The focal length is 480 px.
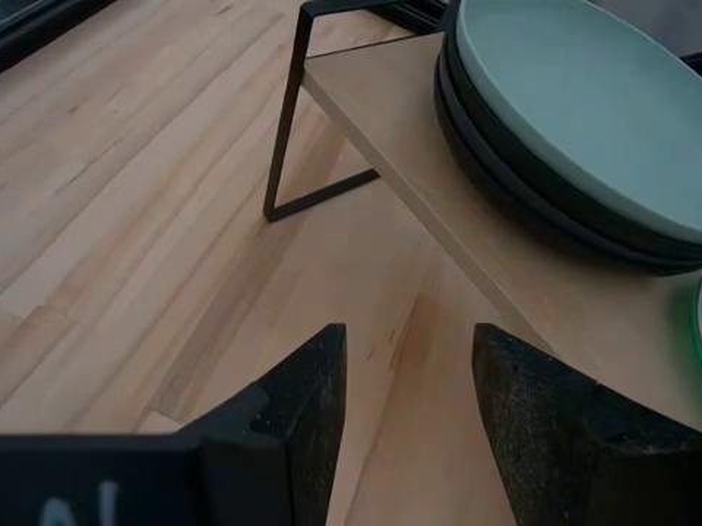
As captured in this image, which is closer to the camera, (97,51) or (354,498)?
(354,498)

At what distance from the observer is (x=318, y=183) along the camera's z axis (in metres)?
0.429

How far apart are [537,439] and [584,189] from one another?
15.3cm

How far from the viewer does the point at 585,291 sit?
0.237 metres

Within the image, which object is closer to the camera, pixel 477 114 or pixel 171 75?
pixel 477 114

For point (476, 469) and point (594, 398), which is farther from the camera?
point (476, 469)

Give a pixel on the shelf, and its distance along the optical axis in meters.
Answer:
[379,108], 0.273 meters

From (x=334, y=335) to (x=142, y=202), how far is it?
323 mm

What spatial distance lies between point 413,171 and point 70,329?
9.41 inches

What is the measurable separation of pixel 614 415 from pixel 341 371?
0.162 feet

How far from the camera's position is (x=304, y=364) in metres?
0.083

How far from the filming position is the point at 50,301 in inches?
12.48

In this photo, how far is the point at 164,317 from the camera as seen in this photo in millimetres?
330

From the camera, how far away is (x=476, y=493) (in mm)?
317

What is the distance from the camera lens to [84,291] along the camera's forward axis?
32.6 cm

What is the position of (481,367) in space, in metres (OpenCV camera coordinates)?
(0.027, 0.022, 0.097)

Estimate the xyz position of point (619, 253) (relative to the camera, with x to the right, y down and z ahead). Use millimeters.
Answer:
(124, -4, 212)

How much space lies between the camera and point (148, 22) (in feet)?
1.606

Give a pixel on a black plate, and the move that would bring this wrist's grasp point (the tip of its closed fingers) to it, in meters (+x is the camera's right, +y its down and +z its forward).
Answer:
(533, 219), offset (0.072, -0.041, 0.116)
